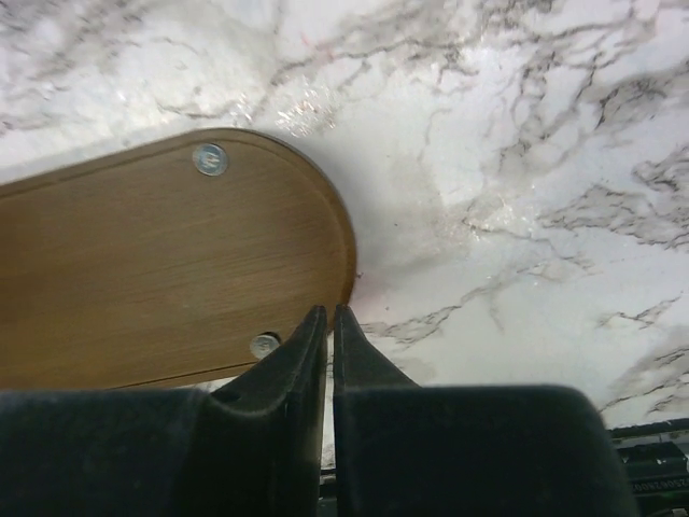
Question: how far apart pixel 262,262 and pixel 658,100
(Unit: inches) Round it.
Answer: Straight line: 7 inches.

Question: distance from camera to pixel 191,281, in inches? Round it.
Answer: It's roughly 7 inches from the lens.

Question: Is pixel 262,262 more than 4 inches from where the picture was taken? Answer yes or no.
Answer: Yes.

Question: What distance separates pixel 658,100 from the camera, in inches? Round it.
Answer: Maybe 6 inches.

